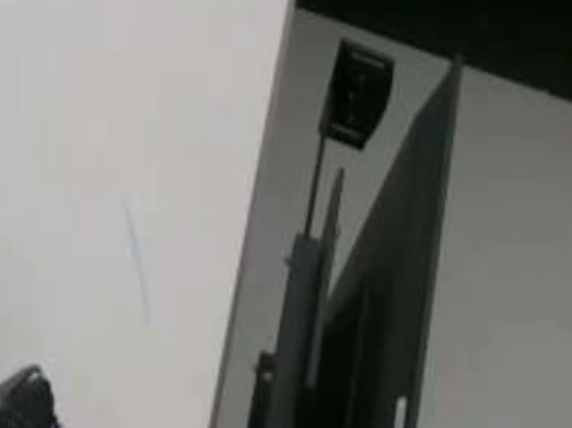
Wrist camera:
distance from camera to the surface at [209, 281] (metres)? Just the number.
0.826
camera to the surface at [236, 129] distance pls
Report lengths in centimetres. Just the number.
87.2
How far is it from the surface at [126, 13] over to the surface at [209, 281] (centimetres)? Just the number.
28.5
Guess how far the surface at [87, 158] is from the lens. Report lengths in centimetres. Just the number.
85.6
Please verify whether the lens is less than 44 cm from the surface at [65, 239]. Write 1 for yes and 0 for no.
0
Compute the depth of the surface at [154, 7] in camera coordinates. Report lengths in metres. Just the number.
0.910
